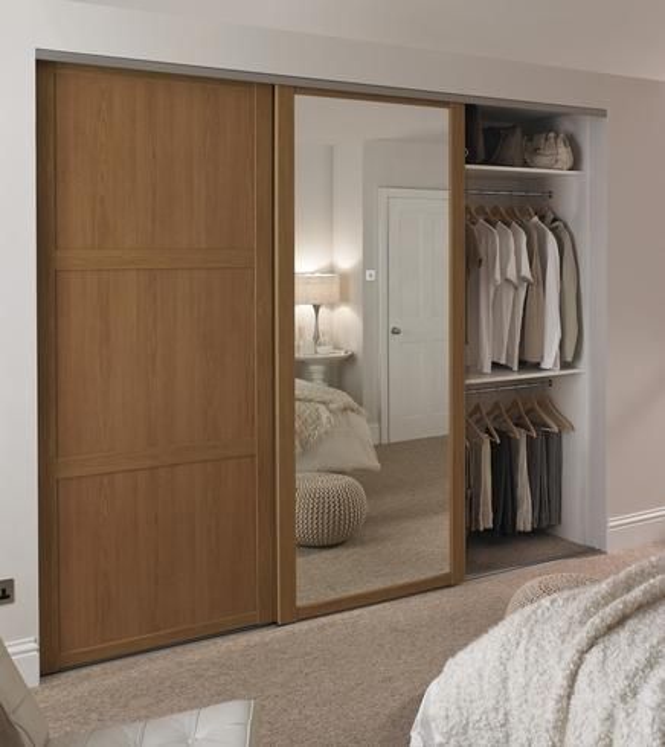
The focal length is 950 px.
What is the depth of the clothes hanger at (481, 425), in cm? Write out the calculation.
Edge pixels: (477, 403), (476, 440)
Real size: about 17.8 cm
Size in the image = sqrt((477 - 476)^2 + (440 - 403)^2) = 37 px
Distance = focal length * real size / size in the image = 950 * 17.8 / 37 = 457.0 cm
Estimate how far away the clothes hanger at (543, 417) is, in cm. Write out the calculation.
Edge pixels: (531, 397), (553, 432)
Real size: about 20.6 cm
Size in the image = sqrt((553 - 531)^2 + (432 - 397)^2) = 41 px
Distance = focal length * real size / size in the image = 950 * 20.6 / 41 = 477.3 cm
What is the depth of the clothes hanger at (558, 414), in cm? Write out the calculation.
Edge pixels: (541, 396), (570, 432)
Real size: about 22.8 cm
Size in the image = sqrt((570 - 541)^2 + (432 - 396)^2) = 46 px
Distance = focal length * real size / size in the image = 950 * 22.8 / 46 = 470.9 cm
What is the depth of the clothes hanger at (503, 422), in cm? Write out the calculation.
Edge pixels: (497, 400), (510, 437)
Real size: about 18.9 cm
Size in the image = sqrt((510 - 497)^2 + (437 - 400)^2) = 39 px
Distance = focal length * real size / size in the image = 950 * 18.9 / 39 = 460.4 cm
